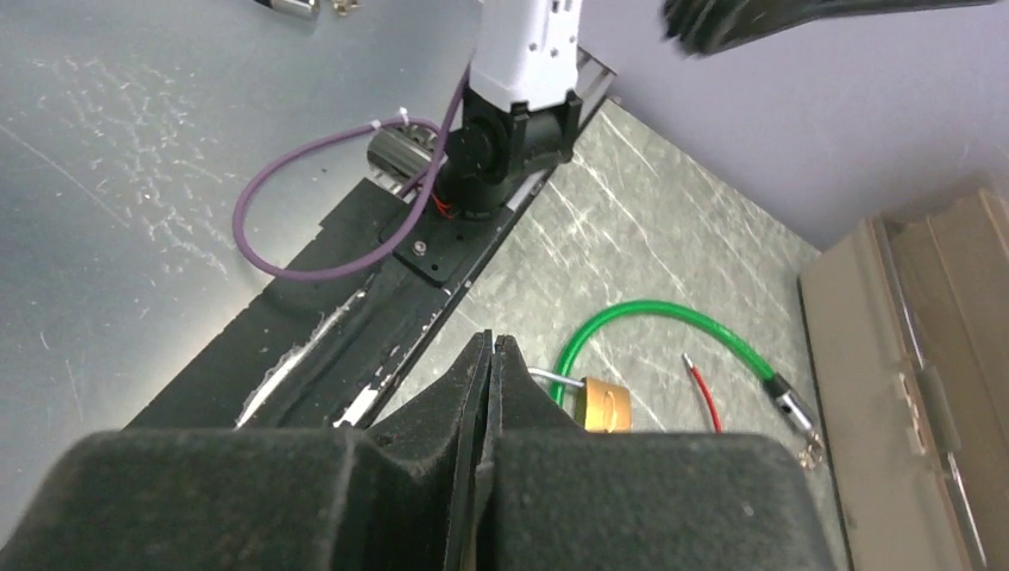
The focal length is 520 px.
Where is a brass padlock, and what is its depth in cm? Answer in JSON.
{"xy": [603, 399], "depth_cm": 44.4}
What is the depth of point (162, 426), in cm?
33.4
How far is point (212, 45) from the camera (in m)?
0.474
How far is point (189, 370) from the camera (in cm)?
35.3
